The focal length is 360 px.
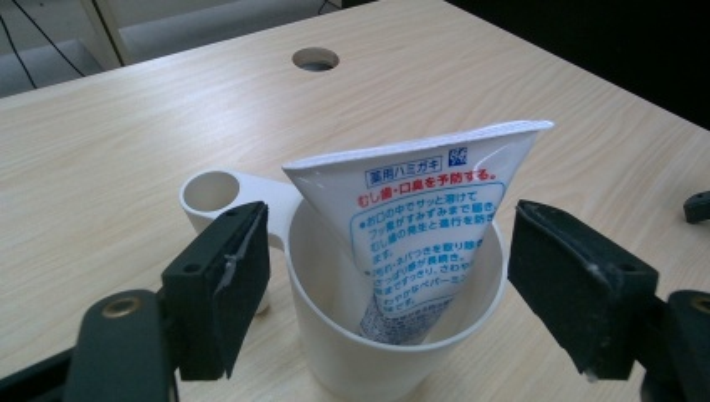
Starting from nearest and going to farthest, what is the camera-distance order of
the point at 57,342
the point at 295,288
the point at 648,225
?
the point at 295,288 < the point at 57,342 < the point at 648,225

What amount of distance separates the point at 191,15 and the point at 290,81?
1516mm

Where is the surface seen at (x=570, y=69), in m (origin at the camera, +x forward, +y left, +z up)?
(0.416, -0.248, 0.152)

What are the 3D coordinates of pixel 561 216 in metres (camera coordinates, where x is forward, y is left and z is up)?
(0.086, -0.049, -0.004)

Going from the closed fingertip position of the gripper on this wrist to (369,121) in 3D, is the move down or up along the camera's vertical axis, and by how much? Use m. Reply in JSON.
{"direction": "up", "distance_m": 0.078}

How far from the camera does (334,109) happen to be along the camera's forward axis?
1.079 ft

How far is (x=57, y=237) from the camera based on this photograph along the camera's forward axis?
223mm

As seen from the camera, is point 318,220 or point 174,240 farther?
point 174,240

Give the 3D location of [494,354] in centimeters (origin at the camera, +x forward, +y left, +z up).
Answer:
(19.9, -7.7, -8.4)

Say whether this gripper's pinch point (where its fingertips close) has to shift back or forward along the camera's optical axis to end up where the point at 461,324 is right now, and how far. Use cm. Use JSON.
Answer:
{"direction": "forward", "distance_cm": 1.9}

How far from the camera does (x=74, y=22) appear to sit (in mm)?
1110

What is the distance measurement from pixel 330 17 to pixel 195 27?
1.399 m

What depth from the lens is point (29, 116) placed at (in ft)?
0.957

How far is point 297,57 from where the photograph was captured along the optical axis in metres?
0.396

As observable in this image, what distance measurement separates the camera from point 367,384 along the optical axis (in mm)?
142

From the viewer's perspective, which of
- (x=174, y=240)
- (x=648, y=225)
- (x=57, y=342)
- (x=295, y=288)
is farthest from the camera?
(x=648, y=225)

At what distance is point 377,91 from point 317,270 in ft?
0.807

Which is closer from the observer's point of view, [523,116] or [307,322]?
[307,322]

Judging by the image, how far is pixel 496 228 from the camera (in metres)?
0.129

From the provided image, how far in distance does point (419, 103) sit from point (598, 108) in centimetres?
18.7

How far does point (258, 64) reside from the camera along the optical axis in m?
0.369

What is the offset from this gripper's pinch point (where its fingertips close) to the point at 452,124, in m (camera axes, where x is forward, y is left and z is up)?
(0.215, -0.079, 0.077)

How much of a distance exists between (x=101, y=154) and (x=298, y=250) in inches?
8.94

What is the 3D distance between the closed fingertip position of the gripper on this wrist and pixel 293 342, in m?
0.113

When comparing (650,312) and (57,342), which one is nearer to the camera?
(650,312)

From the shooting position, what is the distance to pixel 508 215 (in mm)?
264

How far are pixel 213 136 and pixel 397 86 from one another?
0.182 m
